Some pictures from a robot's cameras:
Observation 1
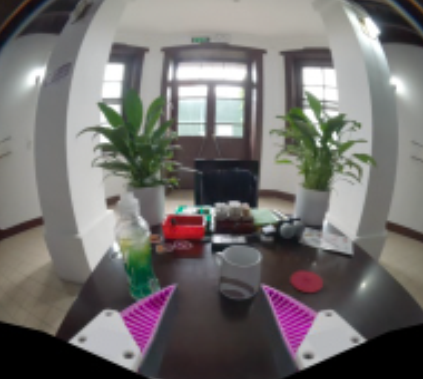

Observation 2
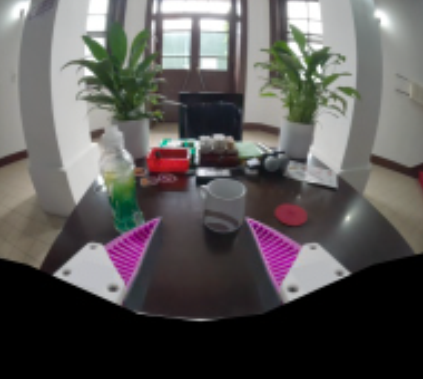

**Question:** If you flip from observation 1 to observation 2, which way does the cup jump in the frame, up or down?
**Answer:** up

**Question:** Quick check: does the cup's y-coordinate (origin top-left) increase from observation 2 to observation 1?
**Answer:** yes

